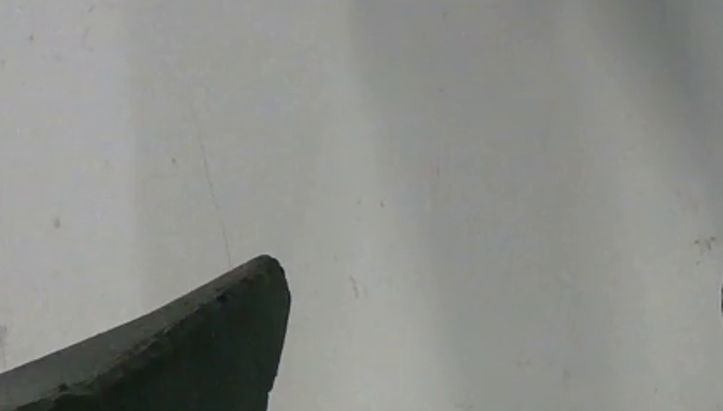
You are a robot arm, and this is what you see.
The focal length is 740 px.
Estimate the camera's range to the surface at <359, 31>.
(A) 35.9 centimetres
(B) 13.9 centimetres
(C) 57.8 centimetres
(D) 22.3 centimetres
(A)

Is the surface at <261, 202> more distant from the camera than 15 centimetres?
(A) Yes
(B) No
(A)

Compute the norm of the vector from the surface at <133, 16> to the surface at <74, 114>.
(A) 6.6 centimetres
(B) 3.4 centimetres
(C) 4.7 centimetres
(A)

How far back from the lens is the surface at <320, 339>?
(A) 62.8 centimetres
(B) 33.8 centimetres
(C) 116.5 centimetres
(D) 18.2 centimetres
(B)

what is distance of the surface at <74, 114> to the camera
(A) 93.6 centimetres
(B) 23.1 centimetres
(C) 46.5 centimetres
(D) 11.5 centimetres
(C)

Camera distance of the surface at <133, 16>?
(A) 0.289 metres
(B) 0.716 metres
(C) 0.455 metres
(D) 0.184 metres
(C)

